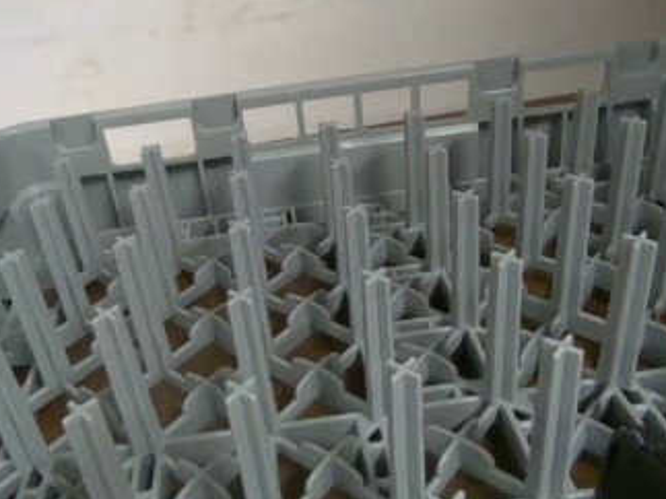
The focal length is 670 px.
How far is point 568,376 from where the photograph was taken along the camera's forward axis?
230 mm

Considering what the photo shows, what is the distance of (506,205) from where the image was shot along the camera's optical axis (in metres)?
0.463

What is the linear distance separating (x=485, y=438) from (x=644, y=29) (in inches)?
20.47

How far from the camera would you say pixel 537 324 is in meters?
0.371

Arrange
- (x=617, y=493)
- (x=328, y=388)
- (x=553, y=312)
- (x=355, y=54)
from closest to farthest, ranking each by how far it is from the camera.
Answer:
(x=617, y=493) < (x=328, y=388) < (x=553, y=312) < (x=355, y=54)

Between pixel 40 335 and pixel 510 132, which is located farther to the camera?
pixel 510 132

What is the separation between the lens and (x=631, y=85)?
0.469m

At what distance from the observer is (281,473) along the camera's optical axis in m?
0.299

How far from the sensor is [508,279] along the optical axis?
0.908 feet

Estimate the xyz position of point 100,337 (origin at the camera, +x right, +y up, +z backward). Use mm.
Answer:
(-93, -35, -265)

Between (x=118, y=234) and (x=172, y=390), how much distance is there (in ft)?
0.546

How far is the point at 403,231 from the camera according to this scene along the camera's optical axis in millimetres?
446

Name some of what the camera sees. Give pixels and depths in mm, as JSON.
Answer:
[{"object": "empty grey dishwasher rack", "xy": [462, 318], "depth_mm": 359}]

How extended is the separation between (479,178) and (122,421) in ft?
0.969

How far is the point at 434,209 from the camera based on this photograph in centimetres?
38.5

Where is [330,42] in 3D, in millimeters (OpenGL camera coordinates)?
(-2, 190, -604)

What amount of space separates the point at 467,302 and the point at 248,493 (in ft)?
0.530

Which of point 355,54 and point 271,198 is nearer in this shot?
point 271,198
